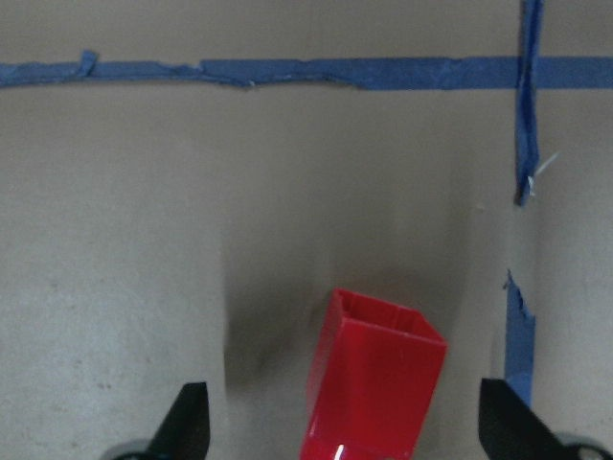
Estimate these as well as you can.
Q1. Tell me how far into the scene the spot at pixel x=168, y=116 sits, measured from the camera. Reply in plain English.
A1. The camera's distance to the spot at pixel x=168, y=116 comes out to 14 cm.

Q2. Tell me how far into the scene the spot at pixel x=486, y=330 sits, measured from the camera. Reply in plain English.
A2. The camera's distance to the spot at pixel x=486, y=330 comes out to 16 cm.

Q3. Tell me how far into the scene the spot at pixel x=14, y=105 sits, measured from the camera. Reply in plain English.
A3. The camera's distance to the spot at pixel x=14, y=105 comes out to 14 cm.

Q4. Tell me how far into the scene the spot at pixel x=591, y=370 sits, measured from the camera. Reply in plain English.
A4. The camera's distance to the spot at pixel x=591, y=370 comes out to 16 cm.

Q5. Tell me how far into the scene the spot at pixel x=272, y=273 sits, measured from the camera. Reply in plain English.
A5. The camera's distance to the spot at pixel x=272, y=273 comes out to 15 cm.

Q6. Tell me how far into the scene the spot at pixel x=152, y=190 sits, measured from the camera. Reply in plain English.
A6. The camera's distance to the spot at pixel x=152, y=190 comes out to 15 cm.

